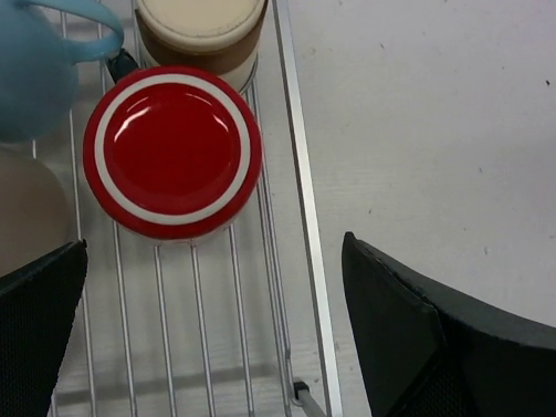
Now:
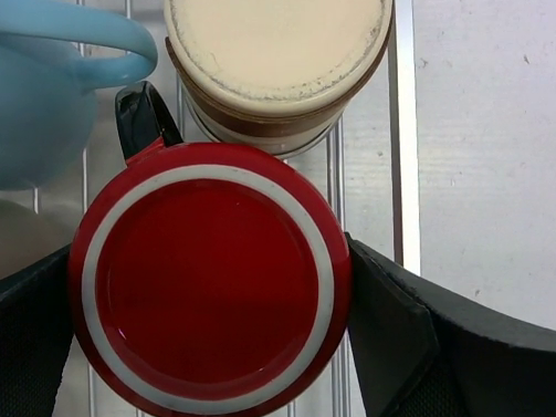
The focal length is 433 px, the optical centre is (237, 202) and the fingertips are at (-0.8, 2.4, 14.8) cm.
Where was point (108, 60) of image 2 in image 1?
[89, 42]
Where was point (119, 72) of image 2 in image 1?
[98, 49]
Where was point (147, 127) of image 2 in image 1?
[126, 65]
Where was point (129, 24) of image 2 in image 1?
[107, 9]
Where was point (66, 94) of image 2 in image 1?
[61, 62]
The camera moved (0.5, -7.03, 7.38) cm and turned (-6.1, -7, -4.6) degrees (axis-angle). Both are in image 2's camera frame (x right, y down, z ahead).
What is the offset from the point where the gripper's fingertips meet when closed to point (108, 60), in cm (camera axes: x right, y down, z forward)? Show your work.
In image 1: (89, 42)
Lens distortion: small
With the camera's turn undone = (89, 42) rotated by (6.1, 7, 4.6) degrees = (156, -16)
Shift in y = -16 - 60 = -76 px
Pixels from centre = -16 - 202 = -218 px
Depth = (focal length * move down - pixels from centre * move ahead) / shift = (433 * (-7.03) - (-218) * 7.38) / (-76) = (-3043.99 - (-1608.84)) / (-76) = -1435.15 / (-76) = 18.9 cm
Right of the camera = (x - centre x) * depth / focal length = (108 - 237) * 18.9 / 433 = -5.6 cm
Down from the camera = (y - centre y) * depth / focal length = (60 - 202) * 18.9 / 433 = -6.2 cm
From the fingertips = (right, down, depth) - fingertips = (-5.6, -6.2, 18.9) - (-0.8, 2.4, 14.8) = (-4.8, -8.6, 4.1) cm
Between the fingers? no
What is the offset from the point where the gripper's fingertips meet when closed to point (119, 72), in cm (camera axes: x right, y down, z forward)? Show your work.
In image 1: (98, 49)
Lens distortion: small
With the camera's turn undone = (98, 49) rotated by (6.1, 7, 4.6) degrees = (164, -8)
Shift in y = -8 - 72 = -80 px
Pixels from centre = -8 - 202 = -210 px
Depth = (focal length * move down - pixels from centre * move ahead) / shift = (433 * (-7.03) - (-210) * 7.38) / (-80) = (-3043.99 - (-1549.8)) / (-80) = -1494.19 / (-80) = 18.7 cm
Right of the camera = (x - centre x) * depth / focal length = (119 - 237) * 18.7 / 433 = -5.1 cm
Down from the camera = (y - centre y) * depth / focal length = (72 - 202) * 18.7 / 433 = -5.6 cm
From the fingertips = (right, down, depth) - fingertips = (-5.1, -5.6, 18.7) - (-0.8, 2.4, 14.8) = (-4.3, -8.0, 3.9) cm
Between the fingers? no
